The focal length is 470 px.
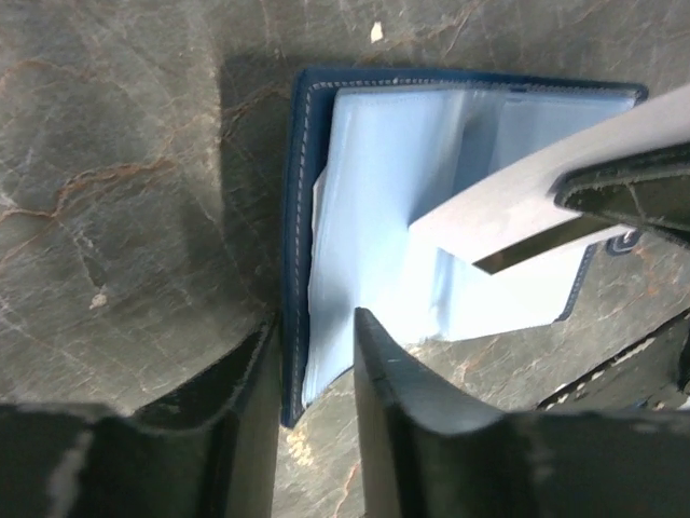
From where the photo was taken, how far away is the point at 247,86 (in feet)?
0.39

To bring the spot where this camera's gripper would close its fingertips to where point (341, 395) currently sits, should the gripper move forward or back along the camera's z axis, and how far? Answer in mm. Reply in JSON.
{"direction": "forward", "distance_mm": 37}

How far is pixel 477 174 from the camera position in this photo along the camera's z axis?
6.52 inches

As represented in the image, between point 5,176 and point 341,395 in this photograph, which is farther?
point 341,395

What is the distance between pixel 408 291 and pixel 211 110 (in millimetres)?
91

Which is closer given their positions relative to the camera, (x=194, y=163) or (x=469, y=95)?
(x=194, y=163)

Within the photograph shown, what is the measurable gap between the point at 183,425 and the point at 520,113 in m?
0.15

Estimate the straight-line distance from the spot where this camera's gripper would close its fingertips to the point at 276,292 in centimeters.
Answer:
1.6

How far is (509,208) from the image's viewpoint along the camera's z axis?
149mm

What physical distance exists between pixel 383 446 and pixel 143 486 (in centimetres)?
4.1

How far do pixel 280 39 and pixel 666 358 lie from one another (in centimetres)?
37.9

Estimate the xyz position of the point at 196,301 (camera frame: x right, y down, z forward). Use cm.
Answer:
(-4.4, 1.3, 13.6)

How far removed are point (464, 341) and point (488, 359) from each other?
27 mm

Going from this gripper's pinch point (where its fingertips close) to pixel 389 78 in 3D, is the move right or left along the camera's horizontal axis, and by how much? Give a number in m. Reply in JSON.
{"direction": "right", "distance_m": 0.021}

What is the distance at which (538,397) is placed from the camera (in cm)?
27.8

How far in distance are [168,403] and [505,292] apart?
151 mm

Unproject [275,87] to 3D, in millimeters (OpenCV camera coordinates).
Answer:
(-19, -46, 124)

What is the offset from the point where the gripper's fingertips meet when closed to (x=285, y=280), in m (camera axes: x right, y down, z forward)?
(-0.008, -0.013, -0.018)

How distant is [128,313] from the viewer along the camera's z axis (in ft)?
0.41

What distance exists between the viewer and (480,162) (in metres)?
0.17

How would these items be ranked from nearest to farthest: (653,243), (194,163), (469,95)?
(194,163), (469,95), (653,243)

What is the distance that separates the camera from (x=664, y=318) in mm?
331

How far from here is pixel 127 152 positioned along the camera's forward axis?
11.1cm

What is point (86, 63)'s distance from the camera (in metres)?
0.10

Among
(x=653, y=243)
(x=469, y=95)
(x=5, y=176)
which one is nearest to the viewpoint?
(x=5, y=176)

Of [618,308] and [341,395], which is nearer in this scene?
[341,395]

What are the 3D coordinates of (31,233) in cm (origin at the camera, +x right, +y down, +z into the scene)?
(-7.4, -0.6, 10.6)
